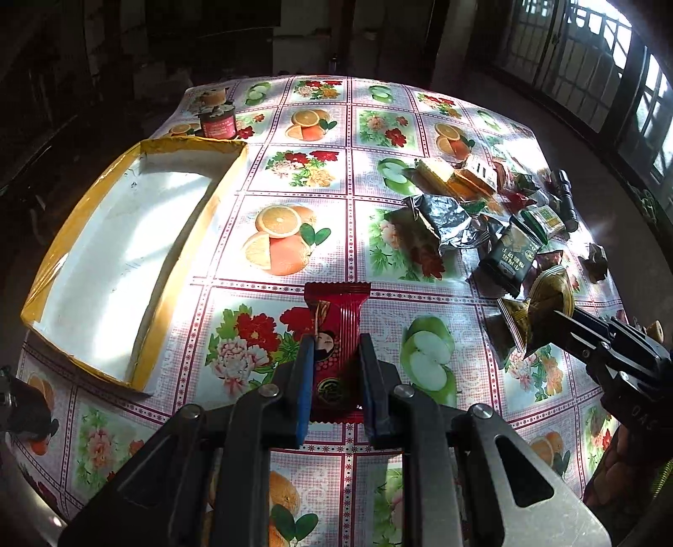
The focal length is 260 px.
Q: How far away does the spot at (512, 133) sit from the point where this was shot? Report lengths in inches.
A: roughly 16.0 inches
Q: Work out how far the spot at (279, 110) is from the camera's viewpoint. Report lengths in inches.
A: roughly 15.0 inches
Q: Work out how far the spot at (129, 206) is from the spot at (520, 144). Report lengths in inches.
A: roughly 28.0 inches
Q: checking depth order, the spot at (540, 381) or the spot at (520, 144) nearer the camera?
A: the spot at (540, 381)
